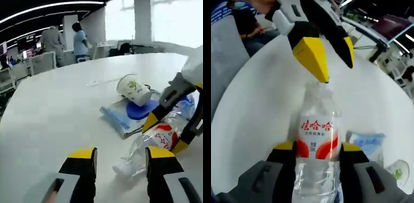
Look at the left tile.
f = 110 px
Q: What's the spatial distance between the blue lid @ (141, 111) and the white table @ (54, 113) (metres)? Use a full sentence.
A: In the real scene, the blue lid @ (141, 111) and the white table @ (54, 113) are separated by 0.262 metres, point to point.
Q: does the blue lid @ (141, 111) sit further than 0.4 metres away from the lens
Yes or no?
A: No.
Q: the depth at the blue-white packet @ (120, 120) (metres)? Use a full sentence.
A: Measured from the camera, the blue-white packet @ (120, 120) is 0.269 metres away.
Q: how far away is the white table @ (54, 113) from the camera in this shot
I need it in metres. Use a full sentence.
A: The white table @ (54, 113) lies at roughly 0.333 metres from the camera.
Q: Is the paper cup @ (133, 90) more distant from the camera than 0.2 metres? Yes or no?
A: Yes.
Q: What's the depth of the spot at pixel (132, 52) in this frame (metres)? Use a full sentence.
A: The spot at pixel (132, 52) appears at a camera distance of 2.700 metres.
Q: What distance is the spot at pixel (165, 17) from the camera at (metres)? Use a full sentence.
A: Along the camera's viewing axis, the spot at pixel (165, 17) is 1.833 metres out.
